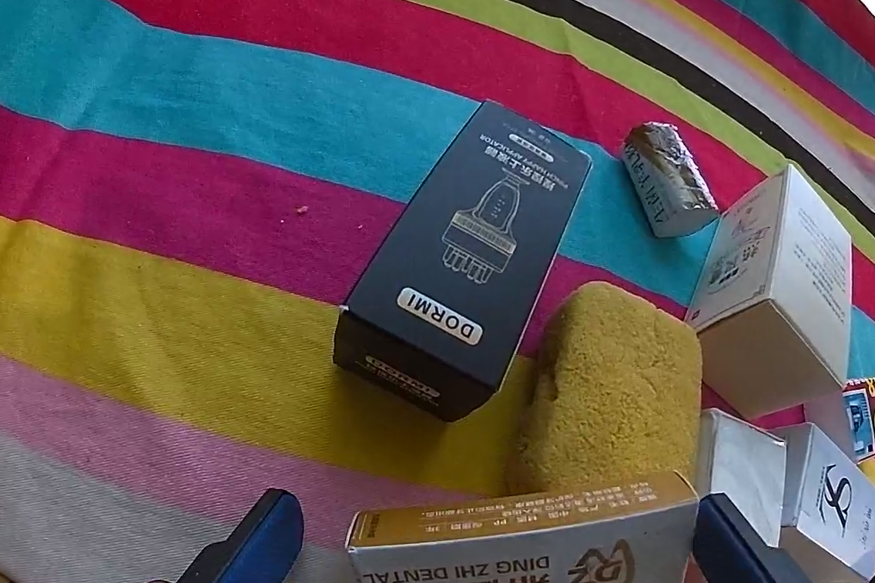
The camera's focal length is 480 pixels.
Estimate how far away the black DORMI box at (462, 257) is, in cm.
11.3
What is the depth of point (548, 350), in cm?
13.5
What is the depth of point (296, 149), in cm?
14.2
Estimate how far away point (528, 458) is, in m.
0.114
